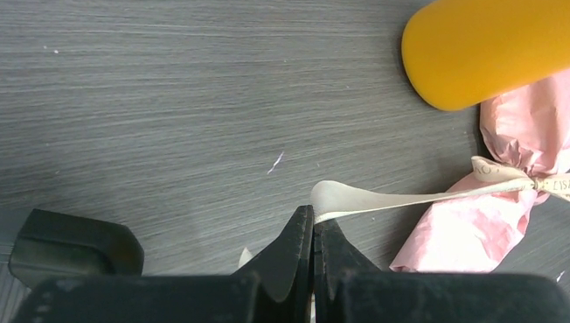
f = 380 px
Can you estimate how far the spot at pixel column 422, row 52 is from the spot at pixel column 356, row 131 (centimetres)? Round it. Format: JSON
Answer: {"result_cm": 11}
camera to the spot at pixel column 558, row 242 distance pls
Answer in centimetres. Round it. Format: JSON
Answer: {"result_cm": 50}
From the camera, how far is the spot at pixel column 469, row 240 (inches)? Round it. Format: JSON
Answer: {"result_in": 14}
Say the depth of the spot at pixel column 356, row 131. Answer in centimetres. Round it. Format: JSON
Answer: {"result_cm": 37}
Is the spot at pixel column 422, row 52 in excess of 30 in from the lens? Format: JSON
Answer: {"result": false}
